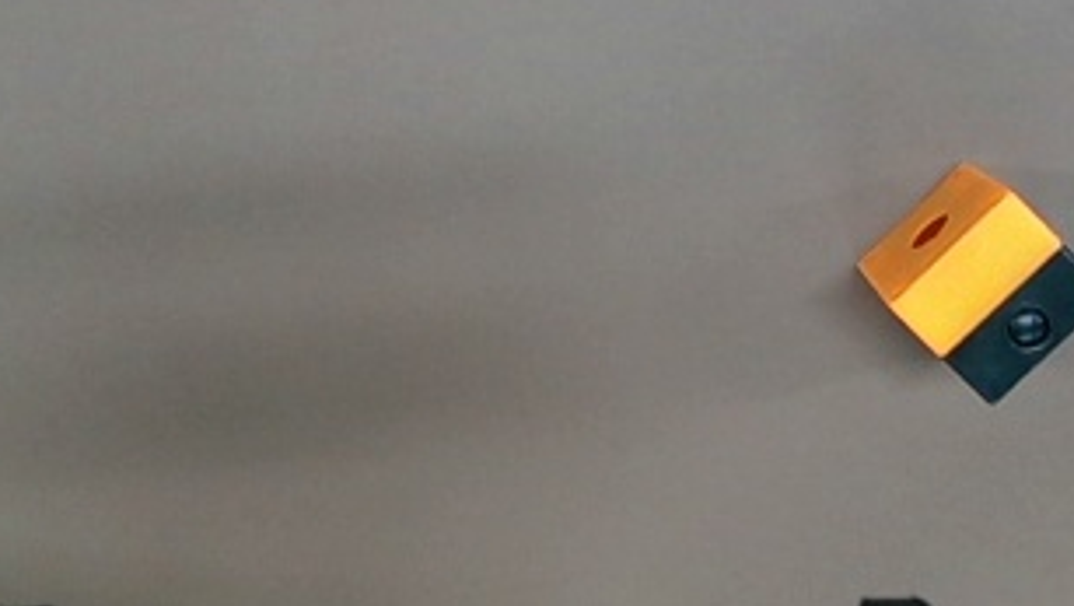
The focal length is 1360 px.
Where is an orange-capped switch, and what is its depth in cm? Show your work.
Location: (974, 271)
Edge pixels: (918, 212), (1049, 353)
Size in pixels = sqrt((1049 - 918)^2 + (353 - 212)^2) = 192 px
Real size ≈ 8.5 cm
Distance = focal length * real size / size in pixels = 1360 * 8.5 / 192 = 60.2 cm
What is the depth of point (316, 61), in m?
0.643
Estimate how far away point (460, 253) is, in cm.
65.5
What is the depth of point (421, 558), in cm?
68.0
